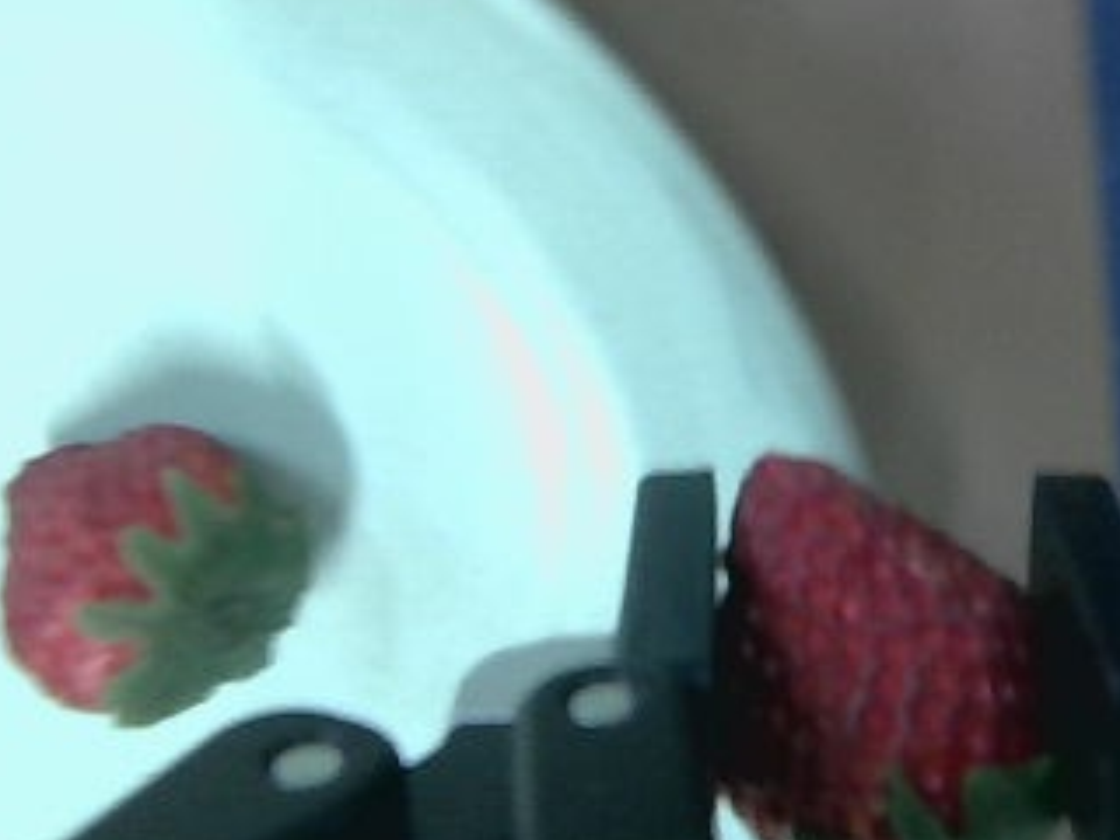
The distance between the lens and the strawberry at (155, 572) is 0.19 meters.
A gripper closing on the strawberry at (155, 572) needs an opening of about 0.03 meters.
